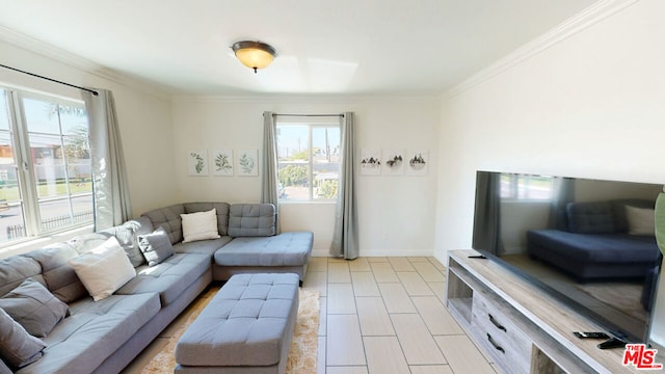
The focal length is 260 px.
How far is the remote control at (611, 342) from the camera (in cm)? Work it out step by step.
Opposite edges: (597, 345), (626, 342)
True size parallel to the image plane ≈ 14.5 cm
Size in pixels = √((626 - 597)² + (345 - 342)²) = 29 px
Depth = focal length · true size / size in pixels = 260 · 14.5 / 29 = 130.0 cm
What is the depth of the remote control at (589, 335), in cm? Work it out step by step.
Opposite edges: (574, 335), (609, 335)
True size parallel to the image plane ≈ 18.1 cm
Size in pixels = 609 - 574 = 35 px
Depth = focal length · true size / size in pixels = 260 · 18.1 / 35 = 134.5 cm
